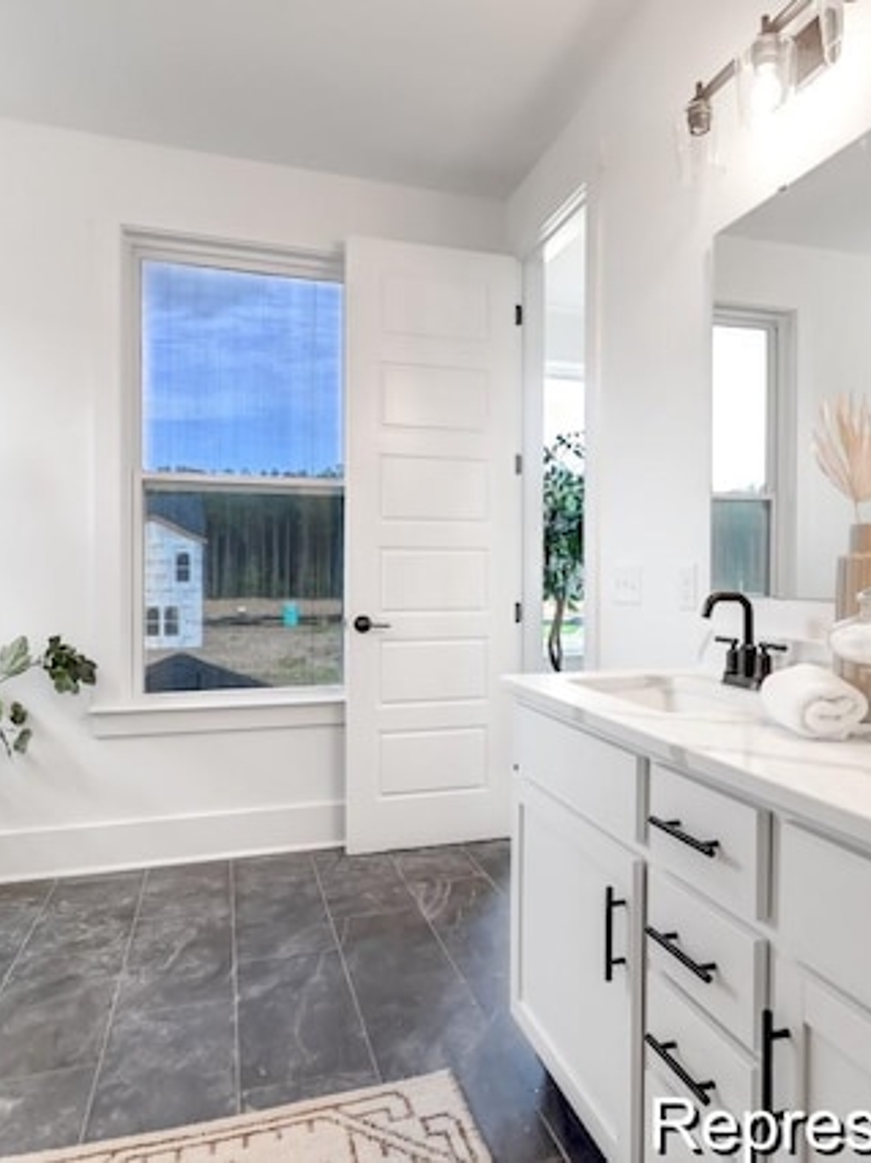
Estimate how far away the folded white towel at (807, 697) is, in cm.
112.9
